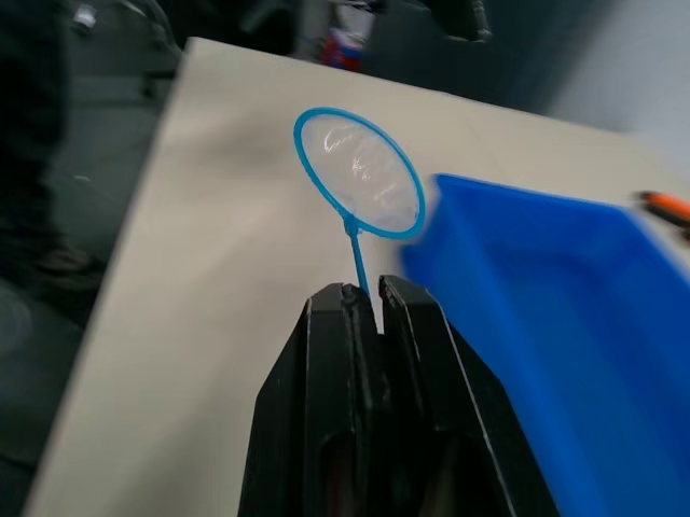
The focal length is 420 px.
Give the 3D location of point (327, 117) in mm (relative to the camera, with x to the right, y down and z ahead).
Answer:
(-9, -68, 209)

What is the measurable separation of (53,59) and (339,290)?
1003 mm

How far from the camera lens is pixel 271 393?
0.064 metres

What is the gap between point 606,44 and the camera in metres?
0.817

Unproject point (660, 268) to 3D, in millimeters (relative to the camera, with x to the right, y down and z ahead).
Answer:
(224, 9, 298)

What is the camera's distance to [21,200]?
0.859 meters

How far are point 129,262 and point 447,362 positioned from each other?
0.791 ft

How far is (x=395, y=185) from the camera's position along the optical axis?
0.209 m

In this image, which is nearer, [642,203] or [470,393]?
[470,393]

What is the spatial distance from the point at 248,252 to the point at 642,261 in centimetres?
28.9

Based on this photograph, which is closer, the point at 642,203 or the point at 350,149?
the point at 350,149

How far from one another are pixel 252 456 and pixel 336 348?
1.9cm

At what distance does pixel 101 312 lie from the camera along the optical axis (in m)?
0.226

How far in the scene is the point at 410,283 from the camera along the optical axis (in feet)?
0.279

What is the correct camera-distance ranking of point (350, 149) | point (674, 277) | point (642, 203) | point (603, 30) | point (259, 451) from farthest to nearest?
point (603, 30), point (642, 203), point (674, 277), point (350, 149), point (259, 451)

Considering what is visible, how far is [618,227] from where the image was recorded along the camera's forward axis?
0.336 meters

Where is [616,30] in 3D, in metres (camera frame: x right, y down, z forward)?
(0.522, -0.437, 0.804)

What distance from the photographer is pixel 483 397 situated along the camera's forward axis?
62 millimetres

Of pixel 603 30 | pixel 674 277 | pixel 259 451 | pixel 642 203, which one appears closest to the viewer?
pixel 259 451

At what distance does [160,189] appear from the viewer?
1.019ft

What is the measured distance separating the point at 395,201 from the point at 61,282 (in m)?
1.020

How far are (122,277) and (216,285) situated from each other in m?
0.054

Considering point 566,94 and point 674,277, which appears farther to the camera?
point 566,94
